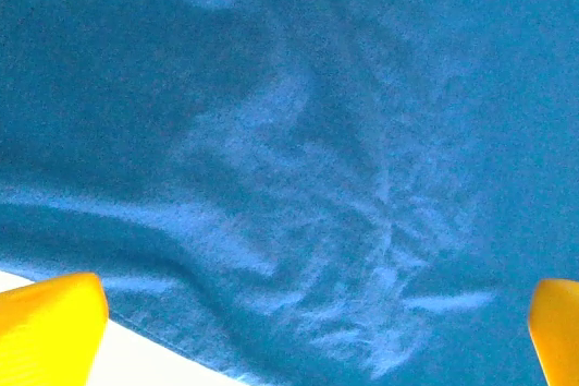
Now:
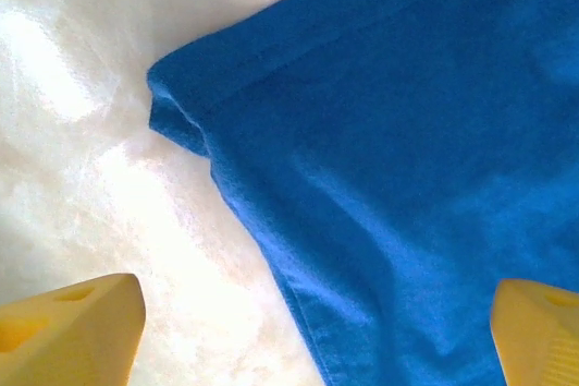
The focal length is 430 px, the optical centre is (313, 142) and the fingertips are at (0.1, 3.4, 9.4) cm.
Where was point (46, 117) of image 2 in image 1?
out of view
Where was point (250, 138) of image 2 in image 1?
out of view
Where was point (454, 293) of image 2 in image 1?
[233, 223]
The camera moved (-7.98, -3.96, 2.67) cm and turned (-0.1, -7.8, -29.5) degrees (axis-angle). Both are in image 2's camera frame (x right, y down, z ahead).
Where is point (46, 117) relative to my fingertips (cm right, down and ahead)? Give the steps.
Same point in image 1: out of view, so can't triangulate
Depth by eye ≈ 12.4 cm
Right of the camera = (x - centre x) × depth / focal length = (46 - 313) × 12.4 / 430 = -7.7 cm
Down from the camera = (y - centre y) × depth / focal length = (117 - 142) × 12.4 / 430 = -0.7 cm
Offset = (right, down, depth) - fingertips = (-7.7, -0.7, 12.4) - (0.1, 3.4, 9.4) = (-7.8, -4.1, 3.0) cm
Between the fingers? no
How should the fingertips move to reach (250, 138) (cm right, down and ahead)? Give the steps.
Same point in image 1: out of view, so can't triangulate
Depth by eye ≈ 12.8 cm
Right of the camera = (x - centre x) × depth / focal length = (250 - 313) × 12.8 / 430 = -1.9 cm
Down from the camera = (y - centre y) × depth / focal length = (138 - 142) × 12.8 / 430 = -0.1 cm
Offset = (right, down, depth) - fingertips = (-1.9, -0.1, 12.8) - (0.1, 3.4, 9.4) = (-2.0, -3.5, 3.4) cm
Between the fingers? no
